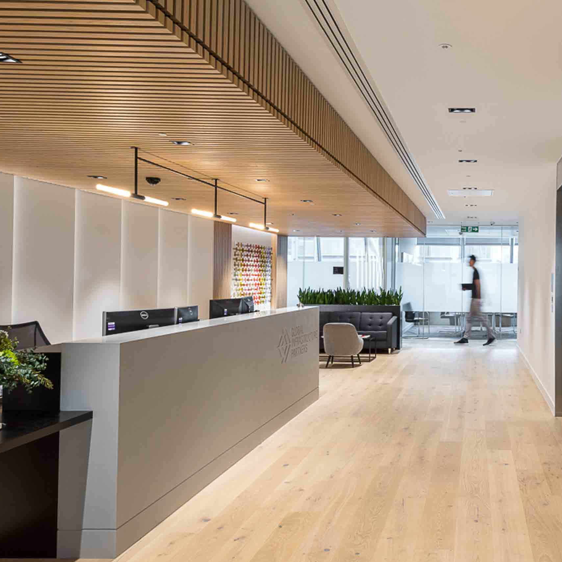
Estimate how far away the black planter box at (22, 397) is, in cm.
352.0
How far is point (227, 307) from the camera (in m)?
7.398
